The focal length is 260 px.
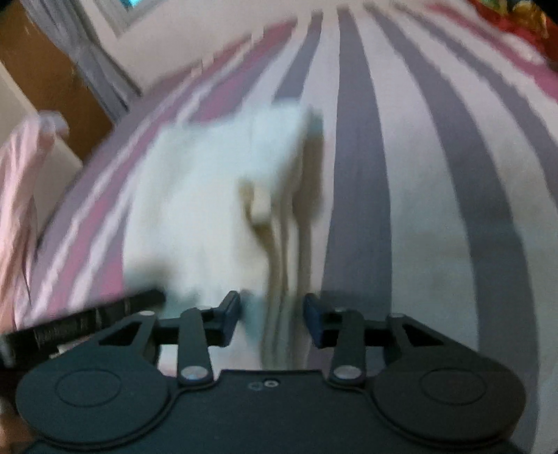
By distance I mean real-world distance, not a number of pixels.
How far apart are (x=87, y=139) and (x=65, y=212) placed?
1.382 meters

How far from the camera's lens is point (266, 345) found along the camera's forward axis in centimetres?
12.7

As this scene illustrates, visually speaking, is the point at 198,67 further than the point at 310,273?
Yes

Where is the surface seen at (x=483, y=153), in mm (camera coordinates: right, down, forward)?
(186, -73, 162)

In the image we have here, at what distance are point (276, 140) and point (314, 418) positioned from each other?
0.183 metres

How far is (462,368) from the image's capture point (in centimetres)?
4.8

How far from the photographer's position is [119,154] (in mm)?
552

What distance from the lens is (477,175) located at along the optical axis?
0.155 metres

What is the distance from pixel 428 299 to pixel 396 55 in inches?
15.81

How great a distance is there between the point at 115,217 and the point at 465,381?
1.406 feet

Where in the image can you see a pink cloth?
(21,182)

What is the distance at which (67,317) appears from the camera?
10.6 cm

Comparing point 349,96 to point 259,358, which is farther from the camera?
point 349,96

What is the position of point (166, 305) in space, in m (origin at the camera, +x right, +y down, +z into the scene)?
(-0.072, 0.047, 0.161)

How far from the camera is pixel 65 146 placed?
1513 millimetres

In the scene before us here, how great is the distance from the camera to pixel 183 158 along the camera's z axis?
251mm

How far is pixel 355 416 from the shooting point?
0.137 feet

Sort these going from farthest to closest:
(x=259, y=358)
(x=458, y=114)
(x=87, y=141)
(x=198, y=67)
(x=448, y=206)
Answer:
(x=87, y=141)
(x=198, y=67)
(x=458, y=114)
(x=448, y=206)
(x=259, y=358)
